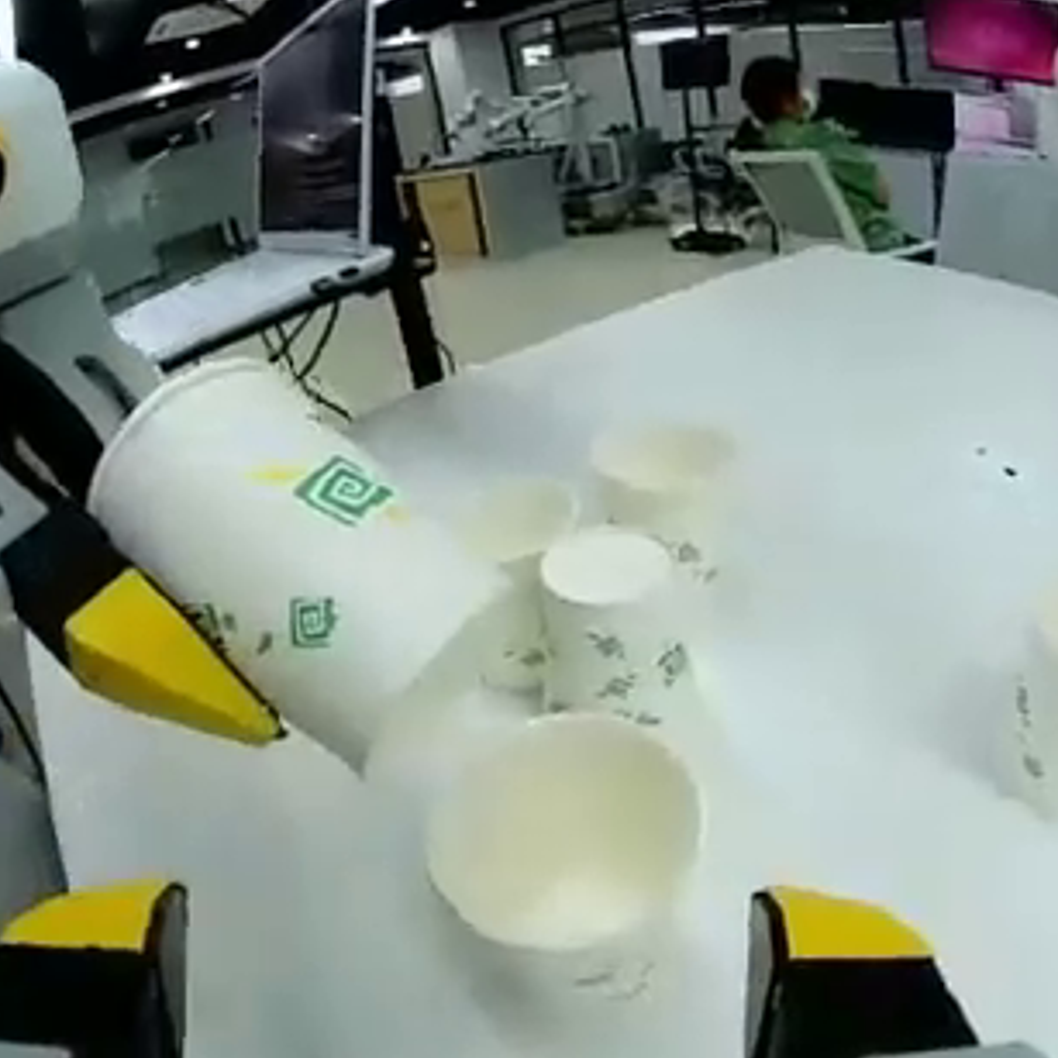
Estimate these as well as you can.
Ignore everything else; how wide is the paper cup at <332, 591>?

4.9 centimetres

